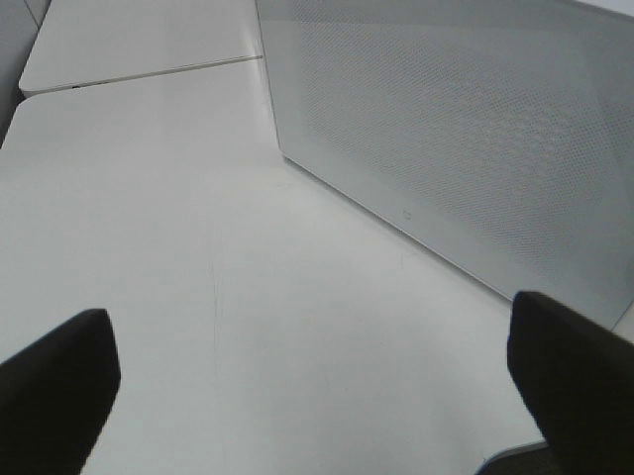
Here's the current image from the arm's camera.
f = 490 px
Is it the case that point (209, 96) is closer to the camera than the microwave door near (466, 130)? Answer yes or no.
no
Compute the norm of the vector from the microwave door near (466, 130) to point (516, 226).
78 mm
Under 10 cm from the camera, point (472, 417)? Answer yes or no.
no
